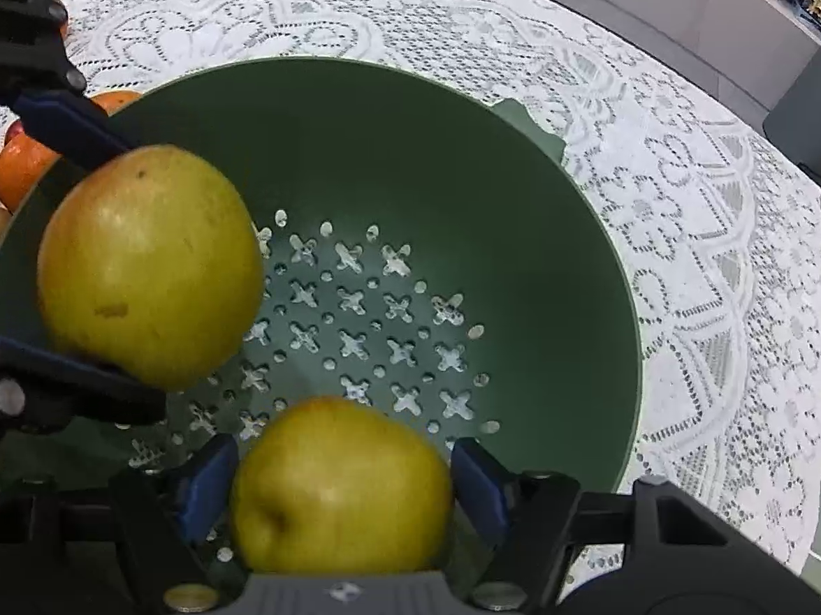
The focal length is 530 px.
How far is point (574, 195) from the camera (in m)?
0.160
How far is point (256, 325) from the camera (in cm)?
22.0
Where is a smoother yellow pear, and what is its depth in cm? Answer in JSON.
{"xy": [341, 488], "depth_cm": 11.5}
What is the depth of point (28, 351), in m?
0.094
